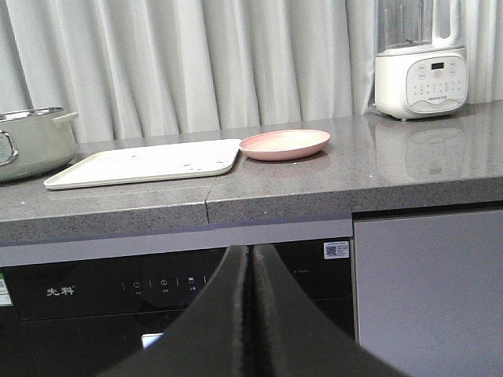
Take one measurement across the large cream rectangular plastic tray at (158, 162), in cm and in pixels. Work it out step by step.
True size ≈ 38.2 cm
Endpoints: (59, 172), (235, 155)
Size in pixels = sqrt((235 - 59)^2 + (172 - 155)^2) = 177 px
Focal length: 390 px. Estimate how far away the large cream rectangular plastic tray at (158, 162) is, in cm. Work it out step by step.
Distance from the camera = focal length * true size / size in pixels = 390 * 38.2 / 177 = 84.2 cm
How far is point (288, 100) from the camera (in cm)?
119.3
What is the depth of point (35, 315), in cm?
70.5
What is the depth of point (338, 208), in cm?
60.2
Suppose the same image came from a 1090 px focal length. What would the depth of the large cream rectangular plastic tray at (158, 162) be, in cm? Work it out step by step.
Distance from the camera = focal length * true size / size in pixels = 1090 * 38.2 / 177 = 235.2 cm
